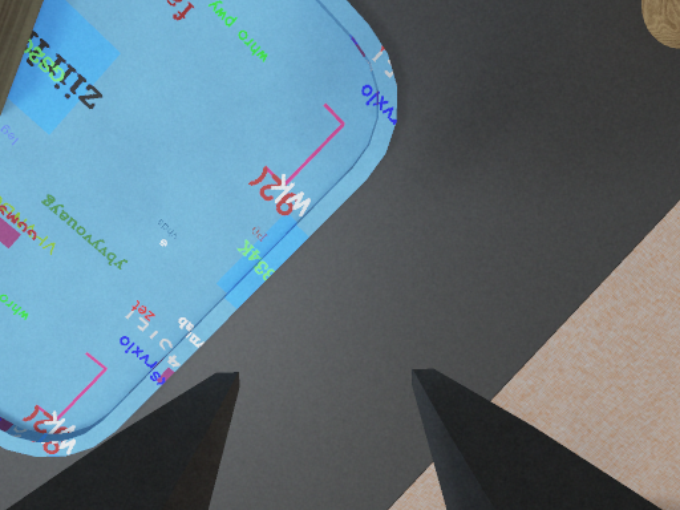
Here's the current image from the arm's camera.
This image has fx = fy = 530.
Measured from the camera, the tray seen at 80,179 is 22.5cm away.
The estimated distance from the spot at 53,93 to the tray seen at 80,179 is 3.6cm.
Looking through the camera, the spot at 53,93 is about 21.7cm away.
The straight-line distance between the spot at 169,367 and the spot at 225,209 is 7.7cm.
